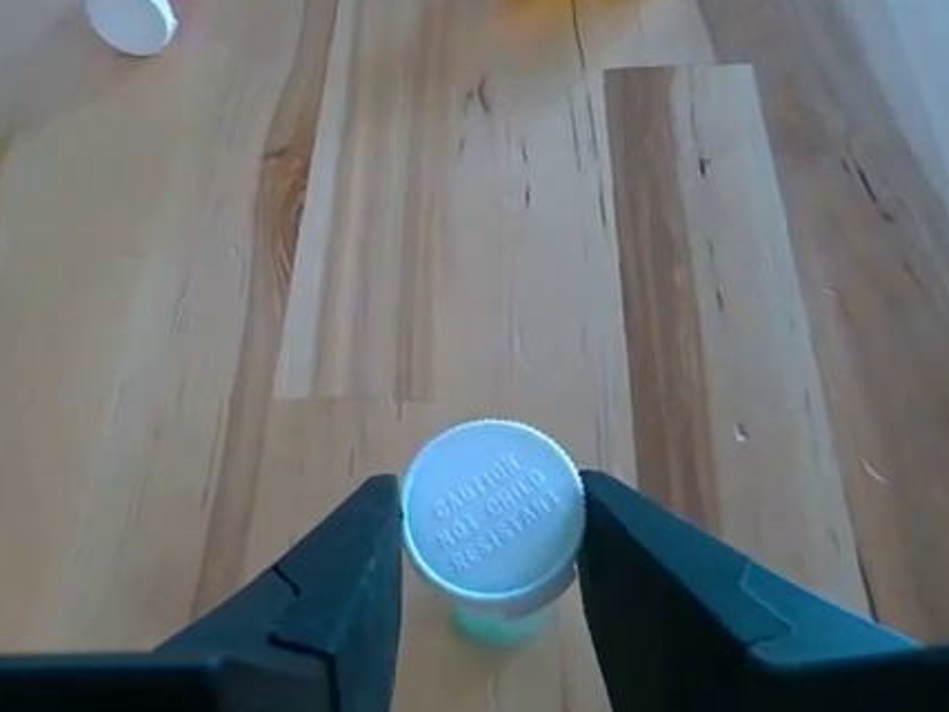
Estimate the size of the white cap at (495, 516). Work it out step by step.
True span: about 2.7 cm
Opposite edges: (436, 437), (556, 597)
Span in pixels = sqrt((556 - 436)^2 + (597 - 437)^2) = 200 px
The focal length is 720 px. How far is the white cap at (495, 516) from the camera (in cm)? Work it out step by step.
Depth = focal length * true span / span in pixels = 720 * 2.7 / 200 = 9.7 cm
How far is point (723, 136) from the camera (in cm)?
20.4
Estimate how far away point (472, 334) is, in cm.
18.1
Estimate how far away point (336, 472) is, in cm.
16.8
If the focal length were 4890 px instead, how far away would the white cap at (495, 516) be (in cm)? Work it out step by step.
Depth = focal length * true span / span in pixels = 4890 * 2.7 / 200 = 66.0 cm
